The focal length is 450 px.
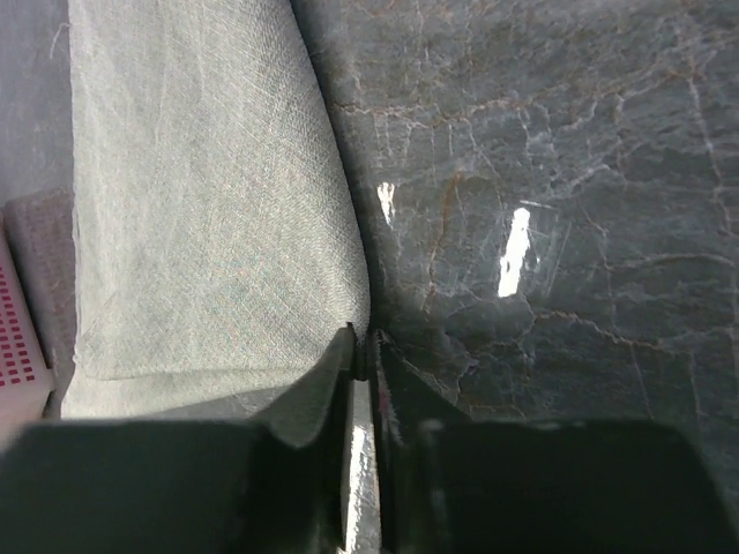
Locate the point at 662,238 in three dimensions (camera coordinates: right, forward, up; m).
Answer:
(0.061, 0.093, 0.008)

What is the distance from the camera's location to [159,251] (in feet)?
0.79

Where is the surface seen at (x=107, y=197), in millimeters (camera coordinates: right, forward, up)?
(-171, 295, 53)

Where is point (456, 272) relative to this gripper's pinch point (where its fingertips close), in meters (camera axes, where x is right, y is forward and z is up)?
(0.027, -0.021, 0.022)

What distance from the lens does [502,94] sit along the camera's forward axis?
0.363 feet

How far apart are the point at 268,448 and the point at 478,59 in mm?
109

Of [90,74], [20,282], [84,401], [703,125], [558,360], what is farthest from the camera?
[20,282]

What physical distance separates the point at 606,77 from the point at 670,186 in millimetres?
27

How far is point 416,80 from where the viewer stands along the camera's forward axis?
0.415ft

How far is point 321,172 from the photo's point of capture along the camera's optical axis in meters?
0.15

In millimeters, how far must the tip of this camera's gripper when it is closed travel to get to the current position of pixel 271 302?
49

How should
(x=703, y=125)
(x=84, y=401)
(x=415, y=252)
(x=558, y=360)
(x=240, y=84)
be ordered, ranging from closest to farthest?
(x=703, y=125) < (x=558, y=360) < (x=415, y=252) < (x=240, y=84) < (x=84, y=401)

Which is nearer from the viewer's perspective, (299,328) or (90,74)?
(299,328)

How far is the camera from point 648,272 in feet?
0.32

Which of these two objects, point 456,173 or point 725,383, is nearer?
point 725,383

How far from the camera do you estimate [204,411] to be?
0.775 feet

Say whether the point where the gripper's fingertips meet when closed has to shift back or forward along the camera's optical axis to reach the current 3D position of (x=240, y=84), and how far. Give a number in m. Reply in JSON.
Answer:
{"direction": "forward", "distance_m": 0.022}

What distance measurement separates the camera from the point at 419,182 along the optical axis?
0.13 metres

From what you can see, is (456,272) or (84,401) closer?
(456,272)

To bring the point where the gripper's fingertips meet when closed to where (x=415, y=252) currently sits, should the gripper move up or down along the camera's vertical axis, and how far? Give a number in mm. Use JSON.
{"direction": "up", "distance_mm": 29}

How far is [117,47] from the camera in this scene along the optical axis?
25.4 centimetres

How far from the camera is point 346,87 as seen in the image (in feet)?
0.47

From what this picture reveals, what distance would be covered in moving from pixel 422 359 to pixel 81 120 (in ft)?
1.00

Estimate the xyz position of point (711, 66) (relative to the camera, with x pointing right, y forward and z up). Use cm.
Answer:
(6.4, 8.4, 4.0)

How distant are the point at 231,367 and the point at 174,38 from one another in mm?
154

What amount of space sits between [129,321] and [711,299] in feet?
0.88

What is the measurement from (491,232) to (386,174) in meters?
0.04
